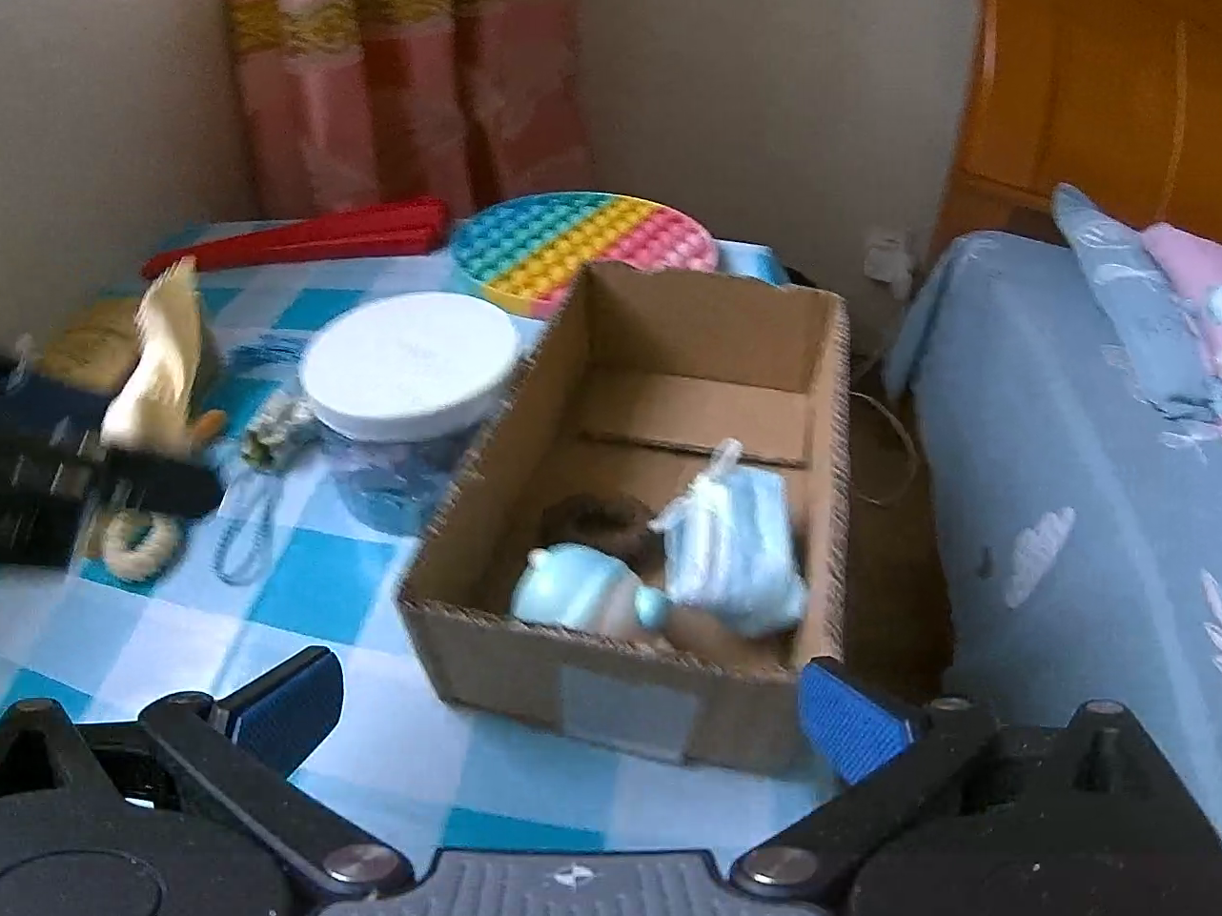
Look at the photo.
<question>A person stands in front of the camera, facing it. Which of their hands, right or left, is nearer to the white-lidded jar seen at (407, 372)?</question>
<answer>right</answer>
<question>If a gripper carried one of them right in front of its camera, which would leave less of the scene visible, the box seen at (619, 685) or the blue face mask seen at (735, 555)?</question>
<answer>the box</answer>
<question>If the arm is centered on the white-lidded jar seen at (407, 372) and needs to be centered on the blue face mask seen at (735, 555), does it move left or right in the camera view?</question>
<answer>right</answer>
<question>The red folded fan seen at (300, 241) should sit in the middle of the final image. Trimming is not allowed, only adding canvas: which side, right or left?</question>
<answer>left</answer>
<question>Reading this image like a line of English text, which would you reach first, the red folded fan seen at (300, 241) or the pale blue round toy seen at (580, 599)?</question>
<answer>the red folded fan</answer>
